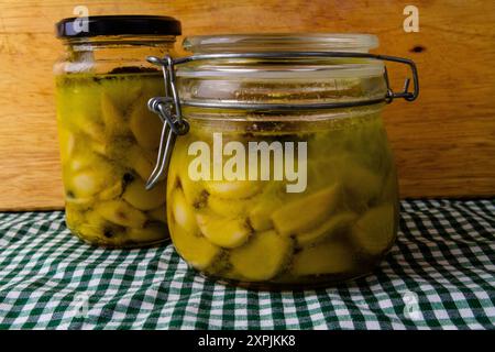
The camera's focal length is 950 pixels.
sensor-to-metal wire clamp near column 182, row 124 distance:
453 millimeters
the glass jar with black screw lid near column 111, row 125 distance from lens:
503 millimeters
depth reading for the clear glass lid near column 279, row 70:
428 millimeters
